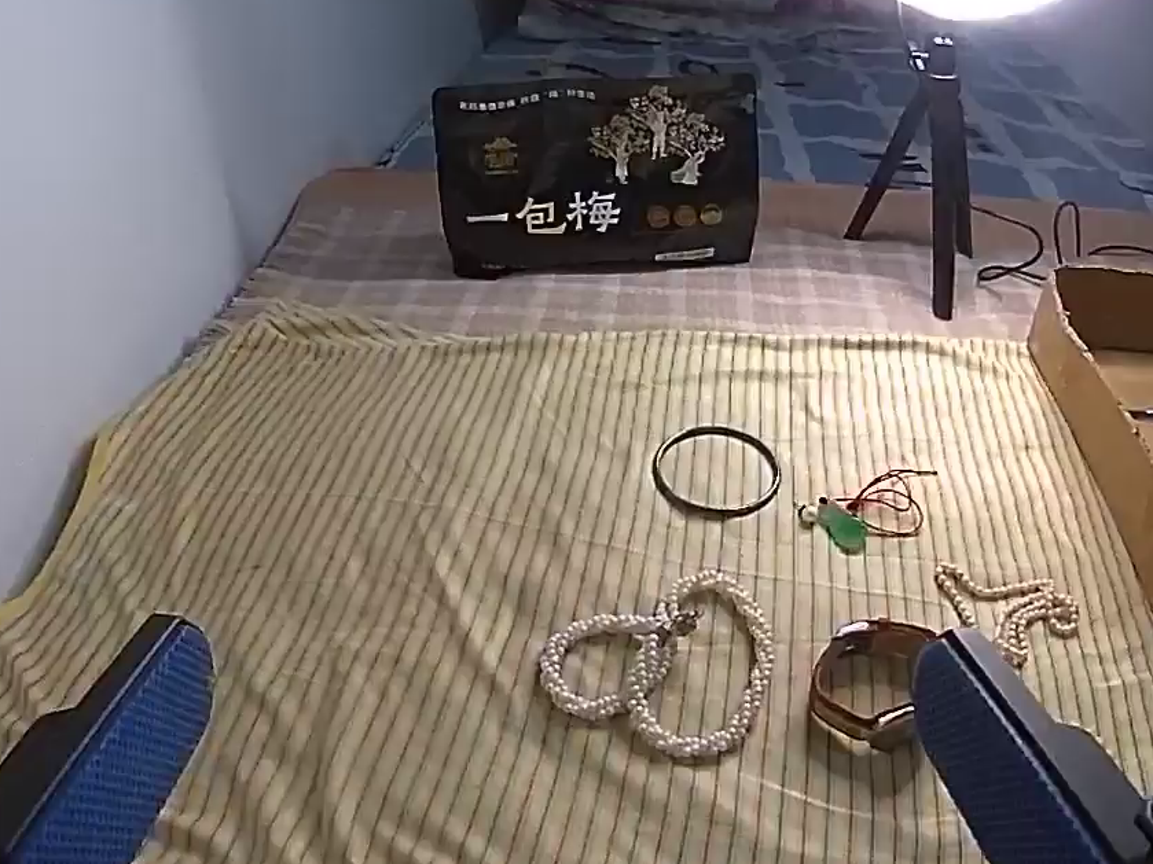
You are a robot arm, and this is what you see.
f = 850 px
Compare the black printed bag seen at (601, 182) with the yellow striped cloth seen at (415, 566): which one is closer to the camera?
yellow striped cloth
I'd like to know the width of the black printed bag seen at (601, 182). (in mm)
144
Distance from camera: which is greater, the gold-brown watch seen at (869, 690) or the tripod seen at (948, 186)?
tripod
